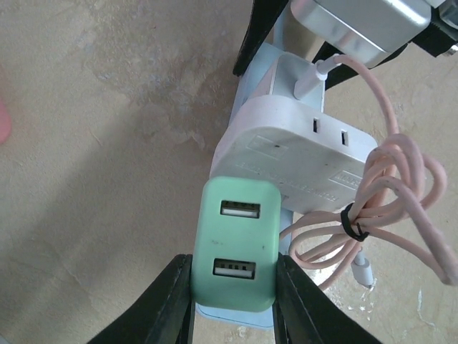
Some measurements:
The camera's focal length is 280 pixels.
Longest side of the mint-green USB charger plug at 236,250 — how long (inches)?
1.5 inches

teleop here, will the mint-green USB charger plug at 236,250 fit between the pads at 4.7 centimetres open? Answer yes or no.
yes

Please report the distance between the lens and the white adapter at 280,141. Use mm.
104 millimetres

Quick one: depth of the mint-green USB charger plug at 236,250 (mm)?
82 millimetres

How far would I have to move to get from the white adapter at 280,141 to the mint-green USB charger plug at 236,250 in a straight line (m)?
0.044 metres

